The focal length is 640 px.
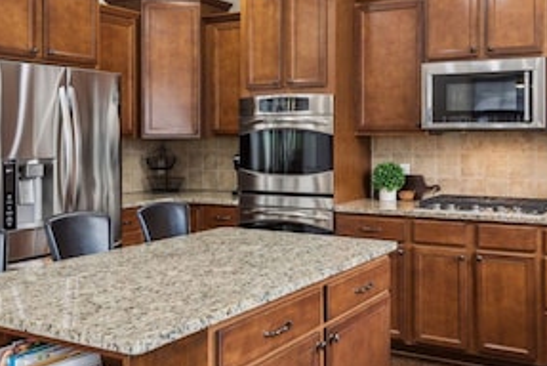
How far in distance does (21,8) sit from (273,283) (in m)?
2.63

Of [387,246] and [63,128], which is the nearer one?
[387,246]

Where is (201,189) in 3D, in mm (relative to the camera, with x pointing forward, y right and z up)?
(5482, -601, -48)

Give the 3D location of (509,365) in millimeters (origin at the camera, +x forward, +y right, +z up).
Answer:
(3628, 1358, -1039)

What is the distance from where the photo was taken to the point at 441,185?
4355mm

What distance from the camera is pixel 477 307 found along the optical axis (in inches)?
143

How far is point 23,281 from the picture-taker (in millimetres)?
2046

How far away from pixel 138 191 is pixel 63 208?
1666 mm

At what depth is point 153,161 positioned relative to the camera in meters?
5.40

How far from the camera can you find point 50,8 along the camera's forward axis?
12.7ft

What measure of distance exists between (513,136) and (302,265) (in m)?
2.49

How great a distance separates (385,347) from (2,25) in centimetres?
268

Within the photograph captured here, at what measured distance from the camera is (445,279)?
12.2 feet

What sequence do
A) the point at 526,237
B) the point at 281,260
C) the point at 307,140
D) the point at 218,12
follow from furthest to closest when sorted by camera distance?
the point at 218,12 → the point at 307,140 → the point at 526,237 → the point at 281,260

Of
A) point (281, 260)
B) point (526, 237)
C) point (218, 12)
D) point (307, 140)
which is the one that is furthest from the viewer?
point (218, 12)

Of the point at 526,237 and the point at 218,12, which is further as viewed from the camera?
the point at 218,12

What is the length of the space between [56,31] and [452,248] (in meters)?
2.69

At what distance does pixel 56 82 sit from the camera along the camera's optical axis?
365 centimetres

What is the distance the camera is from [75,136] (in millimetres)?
3769

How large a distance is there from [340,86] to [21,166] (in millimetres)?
1983

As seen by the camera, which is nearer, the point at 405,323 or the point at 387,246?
the point at 387,246

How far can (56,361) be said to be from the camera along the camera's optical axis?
5.73ft

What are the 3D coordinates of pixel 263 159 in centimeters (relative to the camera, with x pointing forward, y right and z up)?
(438, -6, 17)
